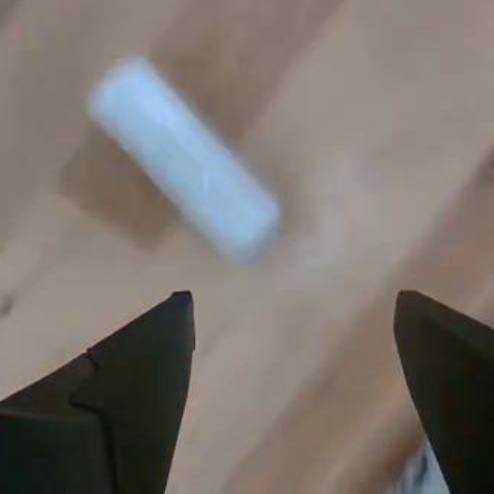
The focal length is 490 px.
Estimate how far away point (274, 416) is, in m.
0.215
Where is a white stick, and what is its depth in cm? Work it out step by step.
Pixel: (186, 179)
Endpoints: (157, 186), (214, 133)
Apparent span = sqrt((214 - 157)^2 + (186 - 133)^2) = 78 px
True span ≈ 2.8 cm
Depth = focal length * true span / apparent span = 490 * 2.8 / 78 = 17.6 cm
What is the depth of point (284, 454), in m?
0.220
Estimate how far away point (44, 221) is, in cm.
18.2
